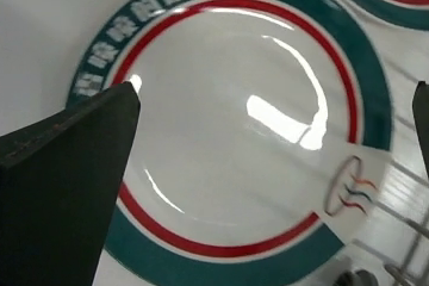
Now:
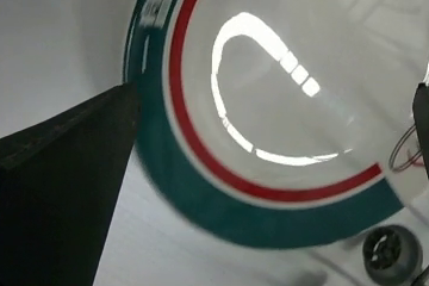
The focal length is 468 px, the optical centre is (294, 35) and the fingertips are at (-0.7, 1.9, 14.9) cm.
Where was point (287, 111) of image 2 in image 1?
[220, 182]
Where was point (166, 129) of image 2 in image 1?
[122, 219]
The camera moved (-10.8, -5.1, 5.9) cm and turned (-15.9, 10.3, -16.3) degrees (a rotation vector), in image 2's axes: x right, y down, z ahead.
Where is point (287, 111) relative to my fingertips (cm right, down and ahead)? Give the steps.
In image 1: (220, 182)
Lens distortion: small
Without the rotation = (220, 182) rotated by (15.9, -10.3, 16.3) degrees = (115, 14)
Shift in x = 115 - 287 = -172 px
Pixels from centre = 115 - 294 = -179 px
Depth = (focal length · move right - pixels from centre · move ahead) / shift = (468 · (-10.8) - (-179) · 5.9) / (-172) = (-5054.4 - (-1056.1)) / (-172) = -3998.3 / (-172) = 23.2 cm
Right of the camera = (x - centre x) · depth / focal length = (287 - 294) · 23.2 / 468 = -0.3 cm
Down from the camera = (y - centre y) · depth / focal length = (111 - 35) · 23.2 / 468 = 3.8 cm
Offset = (right, down, depth) - fingertips = (-0.3, 3.8, 23.2) - (-0.7, 1.9, 14.9) = (0.4, 1.9, 8.3) cm
Between the fingers? no
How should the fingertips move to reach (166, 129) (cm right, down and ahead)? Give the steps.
In image 1: (122, 219)
Lens distortion: small
Without the rotation = (122, 219) rotated by (15.9, -10.3, 16.3) degrees = (2, 24)
Shift in x = 2 - 166 = -164 px
Pixels from centre = 2 - 294 = -292 px
Depth = (focal length · move right - pixels from centre · move ahead) / shift = (468 · (-10.8) - (-292) · 5.9) / (-164) = (-5054.4 - (-1722.8)) / (-164) = -3331.6 / (-164) = 20.3 cm
Right of the camera = (x - centre x) · depth / focal length = (166 - 294) · 20.3 / 468 = -5.6 cm
Down from the camera = (y - centre y) · depth / focal length = (129 - 35) · 20.3 / 468 = 4.1 cm
Offset = (right, down, depth) - fingertips = (-5.6, 4.1, 20.3) - (-0.7, 1.9, 14.9) = (-4.9, 2.2, 5.4) cm
Between the fingers? no
